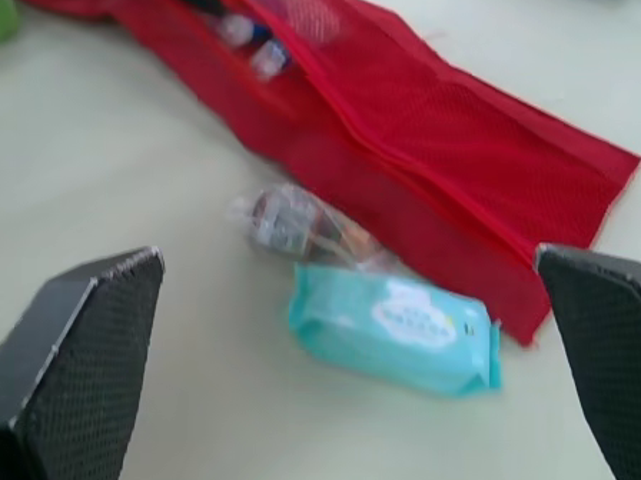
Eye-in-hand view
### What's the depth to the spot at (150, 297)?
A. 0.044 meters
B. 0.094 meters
B

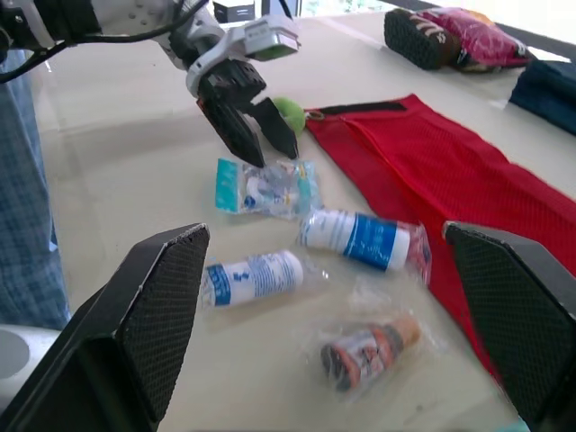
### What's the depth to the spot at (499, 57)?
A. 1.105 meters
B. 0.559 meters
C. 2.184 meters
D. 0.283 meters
B

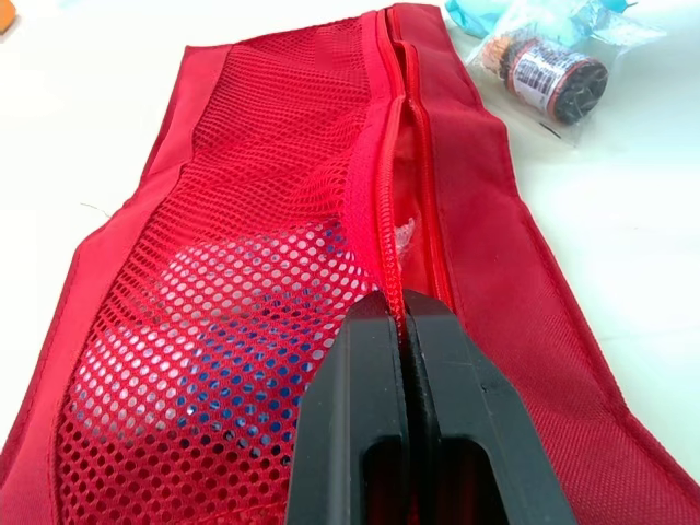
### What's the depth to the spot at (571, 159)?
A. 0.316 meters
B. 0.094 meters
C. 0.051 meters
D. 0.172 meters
D

